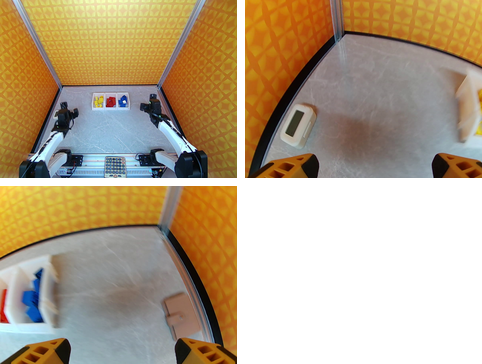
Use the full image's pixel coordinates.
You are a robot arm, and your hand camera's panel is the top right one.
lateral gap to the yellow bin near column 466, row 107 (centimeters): 21.6 to the right
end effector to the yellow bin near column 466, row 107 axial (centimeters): 12.6
